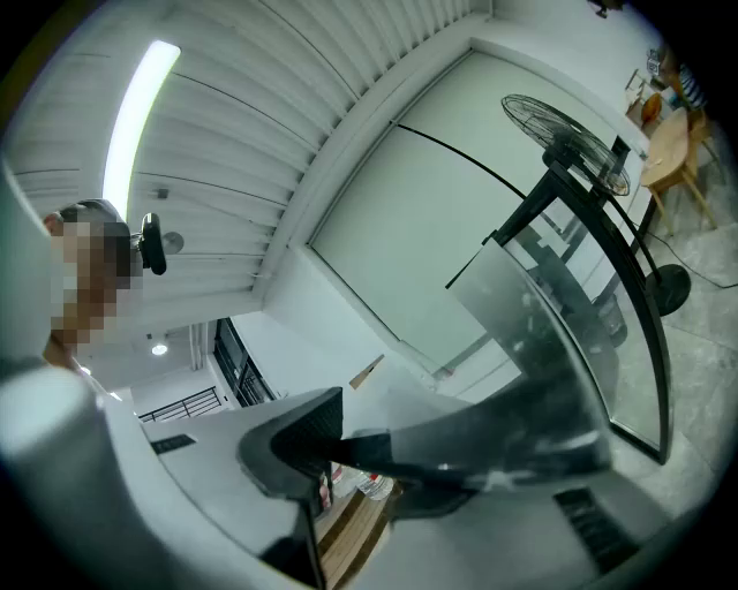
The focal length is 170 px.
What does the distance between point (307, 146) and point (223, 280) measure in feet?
5.83

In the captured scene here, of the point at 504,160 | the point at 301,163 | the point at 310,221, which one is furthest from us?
the point at 310,221

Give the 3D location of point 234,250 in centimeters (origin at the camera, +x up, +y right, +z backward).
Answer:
(50.9, -150.5, -162.1)

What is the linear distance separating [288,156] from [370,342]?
1.96 metres

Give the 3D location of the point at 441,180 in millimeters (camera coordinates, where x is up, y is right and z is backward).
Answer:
(1025, 628, -1307)

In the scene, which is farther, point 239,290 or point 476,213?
point 239,290

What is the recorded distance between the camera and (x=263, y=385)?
289.9cm

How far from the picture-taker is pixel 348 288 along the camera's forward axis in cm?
181.0

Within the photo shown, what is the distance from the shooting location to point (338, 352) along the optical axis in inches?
67.81

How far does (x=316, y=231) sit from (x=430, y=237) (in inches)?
51.52

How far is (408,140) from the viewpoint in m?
1.38

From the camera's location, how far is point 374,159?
156.5 centimetres

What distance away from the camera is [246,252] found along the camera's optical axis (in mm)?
1760

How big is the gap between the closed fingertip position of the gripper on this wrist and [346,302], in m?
1.53

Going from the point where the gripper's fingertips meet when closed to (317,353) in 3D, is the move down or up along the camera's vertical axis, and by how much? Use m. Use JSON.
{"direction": "down", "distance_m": 0.589}

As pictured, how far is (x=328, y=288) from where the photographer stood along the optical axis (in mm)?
1710

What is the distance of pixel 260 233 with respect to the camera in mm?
1735

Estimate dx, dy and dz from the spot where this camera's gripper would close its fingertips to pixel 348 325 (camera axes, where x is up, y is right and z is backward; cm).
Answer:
(-22.7, -19.3, -152.9)

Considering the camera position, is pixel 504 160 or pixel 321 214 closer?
pixel 504 160

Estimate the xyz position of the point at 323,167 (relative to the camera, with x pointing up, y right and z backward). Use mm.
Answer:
(1321, -476, -1516)

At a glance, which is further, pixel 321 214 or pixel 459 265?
pixel 321 214

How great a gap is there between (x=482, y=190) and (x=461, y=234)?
0.43 m

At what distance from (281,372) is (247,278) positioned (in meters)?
1.40

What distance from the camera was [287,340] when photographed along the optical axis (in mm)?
2084

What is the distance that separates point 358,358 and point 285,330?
3.570ft

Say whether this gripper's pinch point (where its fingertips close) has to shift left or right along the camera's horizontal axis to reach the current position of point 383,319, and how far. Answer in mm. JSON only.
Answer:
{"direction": "right", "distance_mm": 140}

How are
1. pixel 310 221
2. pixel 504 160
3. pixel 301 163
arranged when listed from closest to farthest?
pixel 504 160, pixel 301 163, pixel 310 221
